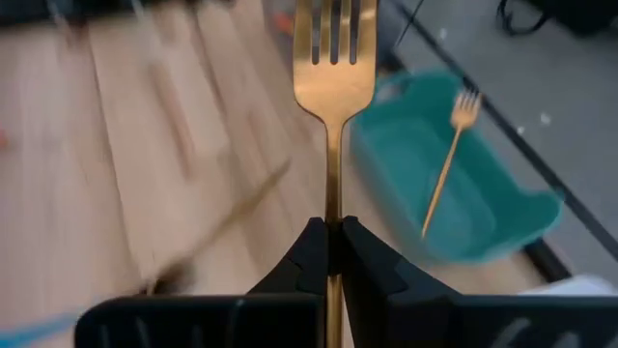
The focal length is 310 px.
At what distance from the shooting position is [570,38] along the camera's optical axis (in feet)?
6.080

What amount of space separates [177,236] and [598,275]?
1.572 m

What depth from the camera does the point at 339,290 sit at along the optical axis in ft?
0.329

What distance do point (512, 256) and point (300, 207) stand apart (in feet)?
0.781

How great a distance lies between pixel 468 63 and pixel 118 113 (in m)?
1.813

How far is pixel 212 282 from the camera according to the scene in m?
0.308

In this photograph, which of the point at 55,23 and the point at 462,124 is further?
the point at 55,23

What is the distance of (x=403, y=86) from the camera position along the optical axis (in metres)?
0.362

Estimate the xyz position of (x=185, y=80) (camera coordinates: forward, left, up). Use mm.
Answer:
(430, 166, 130)

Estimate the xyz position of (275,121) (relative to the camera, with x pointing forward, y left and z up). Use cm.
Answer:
(40.7, 4.0, 7.0)

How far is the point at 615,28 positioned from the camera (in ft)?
6.317

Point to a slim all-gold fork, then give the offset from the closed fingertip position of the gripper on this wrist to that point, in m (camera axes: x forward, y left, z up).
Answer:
[333, 68], offset (-0.013, 0.002, 0.051)

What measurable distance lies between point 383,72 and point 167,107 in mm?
304

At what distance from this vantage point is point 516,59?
5.720ft

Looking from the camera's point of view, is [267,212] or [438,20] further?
[438,20]

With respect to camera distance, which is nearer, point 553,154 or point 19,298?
point 19,298

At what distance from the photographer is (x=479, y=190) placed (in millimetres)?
363

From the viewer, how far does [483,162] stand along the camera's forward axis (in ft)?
1.158
